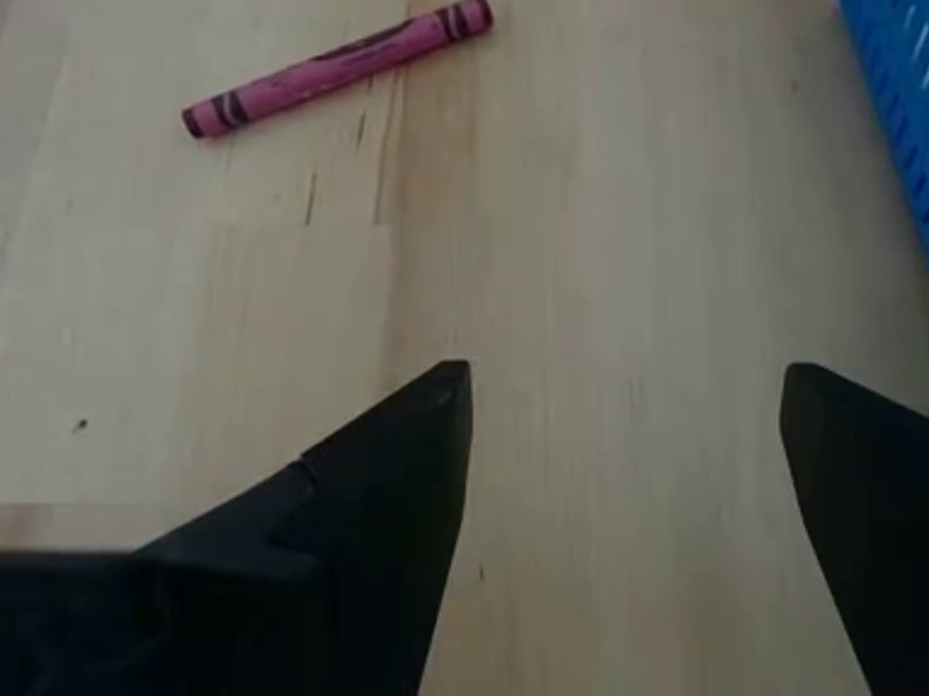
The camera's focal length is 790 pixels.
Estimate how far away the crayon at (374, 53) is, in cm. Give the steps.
True size ≈ 8.2 cm
Opposite edges: (185, 128), (490, 8)
Size in pixels = √((490 - 185)² + (128 - 8)²) = 328 px
Depth = focal length · true size / size in pixels = 790 · 8.2 / 328 = 19.7 cm
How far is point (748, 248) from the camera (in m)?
0.186
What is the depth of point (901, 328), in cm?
17.9
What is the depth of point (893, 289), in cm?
18.2
